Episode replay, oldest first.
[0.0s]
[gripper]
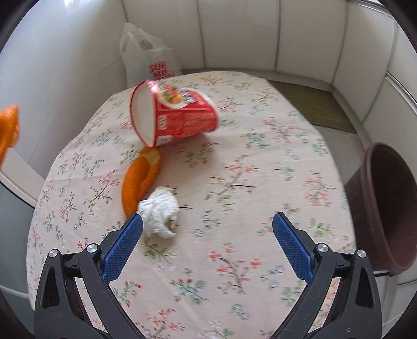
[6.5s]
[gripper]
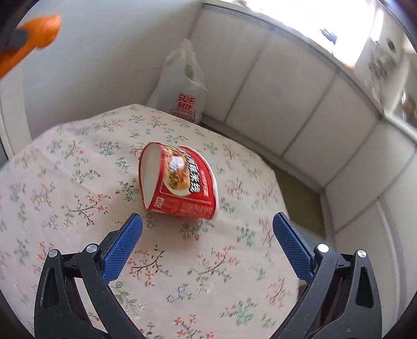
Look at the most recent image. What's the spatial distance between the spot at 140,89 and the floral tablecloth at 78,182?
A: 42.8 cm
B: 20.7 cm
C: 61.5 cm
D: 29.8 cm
C
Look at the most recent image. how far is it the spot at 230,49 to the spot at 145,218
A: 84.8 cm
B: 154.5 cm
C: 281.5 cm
A
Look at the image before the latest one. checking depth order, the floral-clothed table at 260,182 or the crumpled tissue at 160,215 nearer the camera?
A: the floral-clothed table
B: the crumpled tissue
B
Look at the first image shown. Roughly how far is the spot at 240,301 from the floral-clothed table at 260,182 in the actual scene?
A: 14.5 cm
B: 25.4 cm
A
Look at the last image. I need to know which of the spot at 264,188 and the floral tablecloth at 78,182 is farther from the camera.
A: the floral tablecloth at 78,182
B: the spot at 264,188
B
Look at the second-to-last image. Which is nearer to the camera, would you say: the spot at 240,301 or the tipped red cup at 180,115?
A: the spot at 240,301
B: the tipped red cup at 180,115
A
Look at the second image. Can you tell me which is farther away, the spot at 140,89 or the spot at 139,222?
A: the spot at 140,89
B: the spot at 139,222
A
